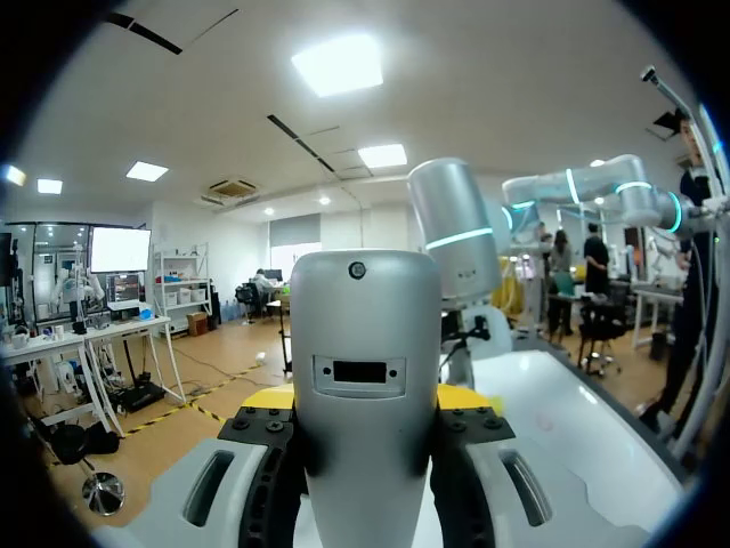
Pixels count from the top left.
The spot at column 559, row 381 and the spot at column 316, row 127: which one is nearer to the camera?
spot at column 559, row 381

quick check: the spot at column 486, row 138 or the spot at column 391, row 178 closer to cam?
spot at column 486, row 138

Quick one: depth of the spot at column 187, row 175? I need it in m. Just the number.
2.52

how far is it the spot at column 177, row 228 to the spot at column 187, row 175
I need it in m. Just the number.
1.49

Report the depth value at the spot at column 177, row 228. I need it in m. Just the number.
3.46

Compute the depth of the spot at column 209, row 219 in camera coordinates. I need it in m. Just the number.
4.18

